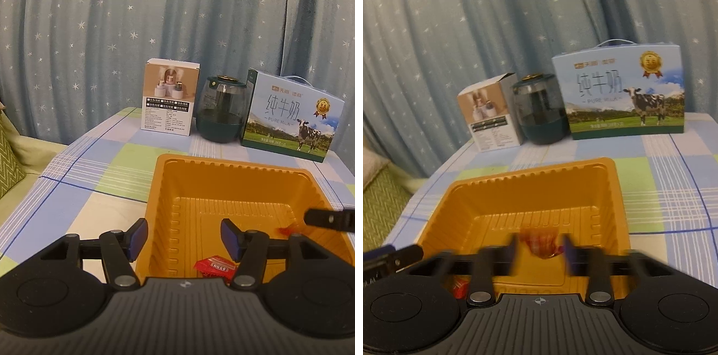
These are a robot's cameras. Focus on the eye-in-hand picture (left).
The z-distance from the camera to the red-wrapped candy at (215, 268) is 7 inches.
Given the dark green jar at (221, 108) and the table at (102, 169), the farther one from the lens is the dark green jar.
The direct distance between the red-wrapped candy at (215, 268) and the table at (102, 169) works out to 11 inches.
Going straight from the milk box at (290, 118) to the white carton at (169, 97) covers 12 inches.
